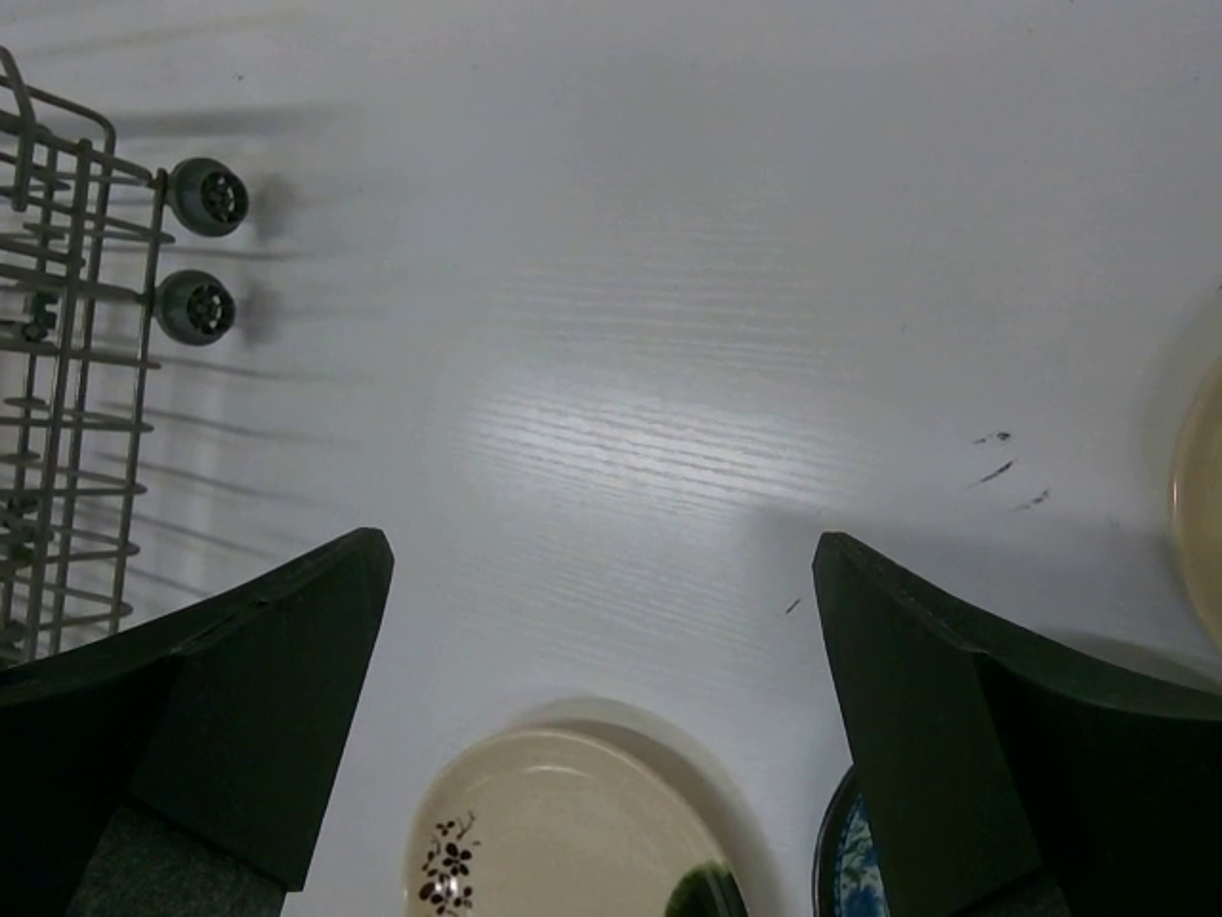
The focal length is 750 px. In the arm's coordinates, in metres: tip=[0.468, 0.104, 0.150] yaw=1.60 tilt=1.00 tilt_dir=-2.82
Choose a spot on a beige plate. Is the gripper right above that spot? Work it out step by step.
Beige plate: at (545, 822)
Where the gripper would land: (764, 529)
Offset right in the image ≈ -0.090 m
Offset up in the image ≈ -0.117 m
Image right, in the arm's axes = (cos(yaw), sin(yaw)) = (cos(1.60), sin(1.60)) = (-0.029, 1.000)
Image up, in the arm's axes = (-sin(yaw), cos(yaw)) = (-1.000, -0.029)
Move = offset right · image right + offset up · image up = -0.090 · (-0.029, 1.000) + (-0.117) · (-1.000, -0.029) = (0.120, -0.087) m
New position = tip + move = (0.468, 0.104) + (0.120, -0.087) = (0.588, 0.017) m
Distance to move = √(0.120² + (-0.087)²) = 0.148 m
Lined up (within 0.02 m)? 0.148 ≥ 0.02, so no
